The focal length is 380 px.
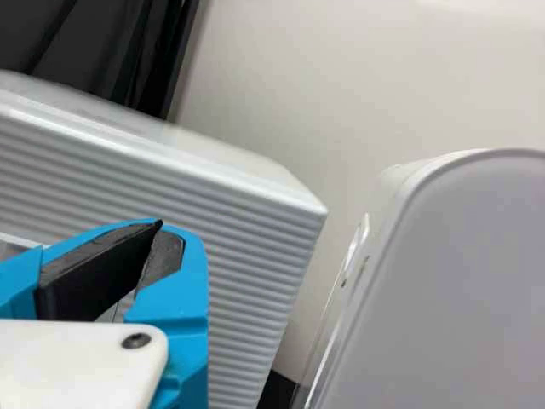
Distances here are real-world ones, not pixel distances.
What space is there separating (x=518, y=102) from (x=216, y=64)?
0.605 meters

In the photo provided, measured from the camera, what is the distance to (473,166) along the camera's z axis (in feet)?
0.565

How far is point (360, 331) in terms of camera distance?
190mm

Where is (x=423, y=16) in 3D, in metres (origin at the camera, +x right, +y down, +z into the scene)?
(0.282, -0.348, 0.718)

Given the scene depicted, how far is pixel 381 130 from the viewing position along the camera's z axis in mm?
745

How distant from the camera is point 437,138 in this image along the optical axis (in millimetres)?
712

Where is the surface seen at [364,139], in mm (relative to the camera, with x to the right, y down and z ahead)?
(181, -127, 758)

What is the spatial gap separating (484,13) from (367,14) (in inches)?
8.17

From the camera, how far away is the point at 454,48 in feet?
2.302

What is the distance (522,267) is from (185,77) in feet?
2.810

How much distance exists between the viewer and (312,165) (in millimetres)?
799

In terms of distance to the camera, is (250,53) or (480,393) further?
(250,53)

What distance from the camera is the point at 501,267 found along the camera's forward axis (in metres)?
0.174

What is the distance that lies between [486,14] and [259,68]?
44.0 cm

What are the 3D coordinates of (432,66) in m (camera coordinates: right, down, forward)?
(0.294, -0.254, 0.710)

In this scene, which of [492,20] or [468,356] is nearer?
[468,356]

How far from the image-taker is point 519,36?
2.220ft

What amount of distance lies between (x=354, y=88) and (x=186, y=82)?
392 mm

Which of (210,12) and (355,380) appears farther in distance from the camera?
(210,12)

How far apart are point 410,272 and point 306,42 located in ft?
2.331

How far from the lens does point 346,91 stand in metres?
0.765
